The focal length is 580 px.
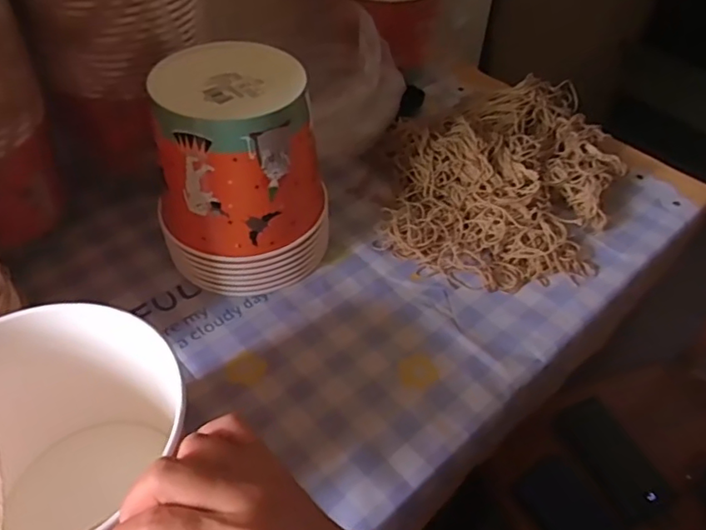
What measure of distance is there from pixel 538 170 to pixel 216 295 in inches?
14.70

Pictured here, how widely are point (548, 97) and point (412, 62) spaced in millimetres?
209

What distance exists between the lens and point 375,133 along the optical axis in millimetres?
703

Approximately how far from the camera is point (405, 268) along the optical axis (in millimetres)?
598

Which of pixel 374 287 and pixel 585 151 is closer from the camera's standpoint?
pixel 374 287

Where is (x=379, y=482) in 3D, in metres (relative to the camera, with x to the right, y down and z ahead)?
(0.020, 0.165, 0.439)

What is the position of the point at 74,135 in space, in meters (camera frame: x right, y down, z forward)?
(-0.291, -0.136, 0.611)

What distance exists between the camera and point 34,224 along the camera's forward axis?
1.862ft

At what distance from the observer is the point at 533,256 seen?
59.0 centimetres

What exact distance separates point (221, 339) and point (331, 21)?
473 mm

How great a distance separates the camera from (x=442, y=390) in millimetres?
499

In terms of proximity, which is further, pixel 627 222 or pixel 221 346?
pixel 627 222

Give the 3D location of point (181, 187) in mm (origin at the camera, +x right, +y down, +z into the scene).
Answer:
(-145, -66, 492)

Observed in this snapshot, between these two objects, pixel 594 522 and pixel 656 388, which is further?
pixel 656 388

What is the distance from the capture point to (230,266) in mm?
545

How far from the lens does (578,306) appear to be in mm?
563

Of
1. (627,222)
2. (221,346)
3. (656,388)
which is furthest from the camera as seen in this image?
(656,388)

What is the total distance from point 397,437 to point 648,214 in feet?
1.42

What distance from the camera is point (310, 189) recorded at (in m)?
0.54

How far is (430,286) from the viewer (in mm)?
582

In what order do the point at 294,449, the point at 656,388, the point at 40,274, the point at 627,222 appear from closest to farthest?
the point at 294,449 < the point at 40,274 < the point at 627,222 < the point at 656,388

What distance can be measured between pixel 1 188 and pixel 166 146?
16.5 cm

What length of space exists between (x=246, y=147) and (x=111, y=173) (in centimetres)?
24.8
